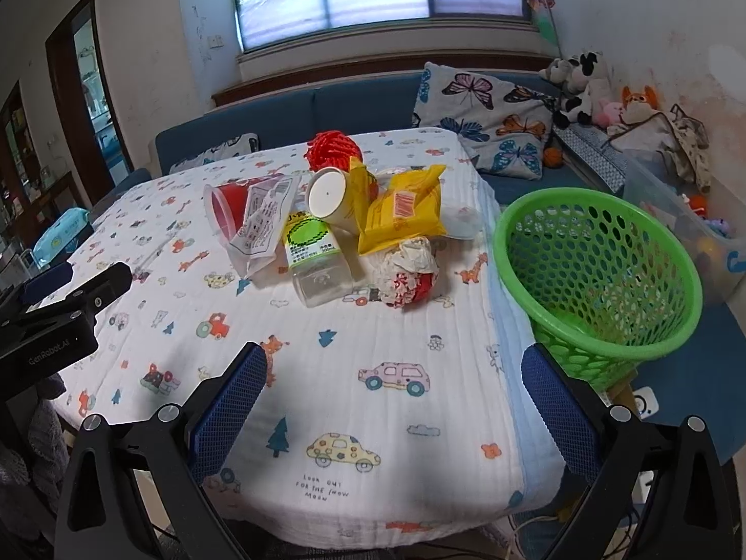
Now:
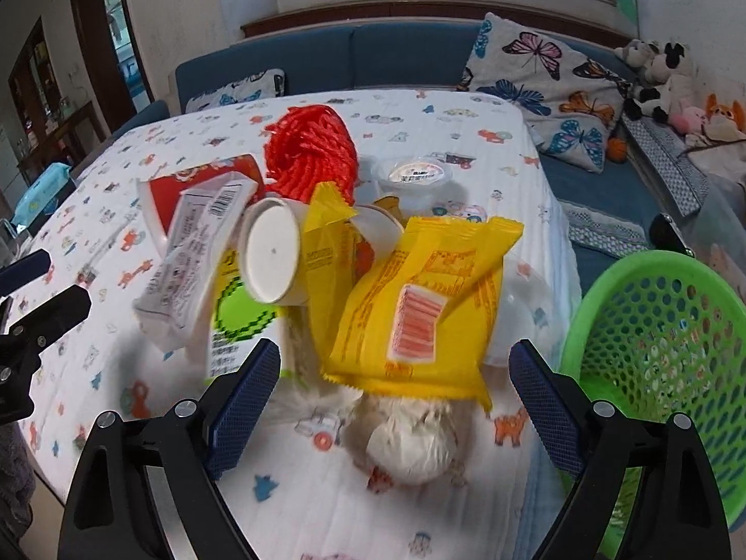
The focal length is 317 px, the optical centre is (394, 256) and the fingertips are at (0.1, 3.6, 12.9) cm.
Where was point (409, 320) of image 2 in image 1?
[400, 203]
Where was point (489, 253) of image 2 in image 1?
[431, 177]
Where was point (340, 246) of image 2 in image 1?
[362, 186]
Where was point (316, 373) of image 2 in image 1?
[354, 255]
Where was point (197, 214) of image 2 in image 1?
[260, 199]
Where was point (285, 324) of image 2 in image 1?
[333, 235]
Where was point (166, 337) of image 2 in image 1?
[247, 268]
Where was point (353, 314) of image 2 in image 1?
[373, 210]
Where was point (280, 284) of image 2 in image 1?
[333, 205]
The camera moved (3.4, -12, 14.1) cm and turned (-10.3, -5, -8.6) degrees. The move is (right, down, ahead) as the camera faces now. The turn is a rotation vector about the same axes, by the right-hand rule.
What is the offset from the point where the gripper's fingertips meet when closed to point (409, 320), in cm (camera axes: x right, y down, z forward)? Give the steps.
Same point in image 1: (400, 203)
Lens distortion: small
Without the rotation = (400, 203) rotated by (10.3, 5, 8.6) degrees = (441, 145)
Disparity in y = 145 - 320 = -175 px
Pixels from centre = 145 - 256 = -111 px
Depth = (focal length × move down - pixels from centre × move ahead) / disparity = (317 × (-12) - (-111) × 14.1) / (-175) = (-3804 - (-1565.1)) / (-175) = -2238.9 / (-175) = 12.8 cm
Right of the camera = (x - centre x) × depth / focal length = (409 - 394) × 12.8 / 317 = 0.6 cm
Down from the camera = (y - centre y) × depth / focal length = (320 - 256) × 12.8 / 317 = 2.6 cm
Offset = (right, down, depth) - fingertips = (0.6, 2.6, 12.8) - (0.1, 3.6, 12.9) = (0.5, -1.0, -0.1) cm
Is that point where the fingertips would close? maybe
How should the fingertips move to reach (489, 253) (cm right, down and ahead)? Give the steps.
Same point in image 1: (431, 177)
Lens distortion: small
Without the rotation = (431, 177) rotated by (10.3, 5, 8.6) degrees = (480, 121)
Disparity in y = 121 - 253 = -132 px
Pixels from centre = 121 - 256 = -135 px
Depth = (focal length × move down - pixels from centre × move ahead) / disparity = (317 × (-12) - (-135) × 14.1) / (-132) = (-3804 - (-1903.5)) / (-132) = -1900.5 / (-132) = 14.4 cm
Right of the camera = (x - centre x) × depth / focal length = (489 - 394) × 14.4 / 317 = 4.3 cm
Down from the camera = (y - centre y) × depth / focal length = (253 - 256) × 14.4 / 317 = -0.1 cm
Offset = (right, down, depth) - fingertips = (4.3, -0.1, 14.4) - (0.1, 3.6, 12.9) = (4.2, -3.7, 1.5) cm
Is that point where the fingertips would close? no
